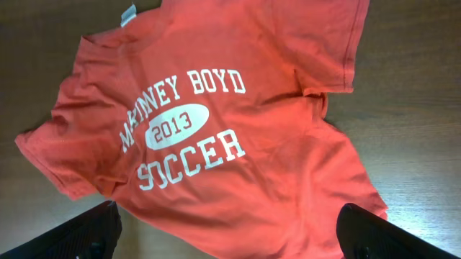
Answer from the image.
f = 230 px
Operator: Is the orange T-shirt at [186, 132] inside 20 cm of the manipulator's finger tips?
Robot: No.
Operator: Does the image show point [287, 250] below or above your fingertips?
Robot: Below.
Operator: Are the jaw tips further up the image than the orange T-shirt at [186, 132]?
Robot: No.
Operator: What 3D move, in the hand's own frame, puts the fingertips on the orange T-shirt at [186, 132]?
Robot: 7.8 cm left, 10.9 cm down, 30.7 cm forward.
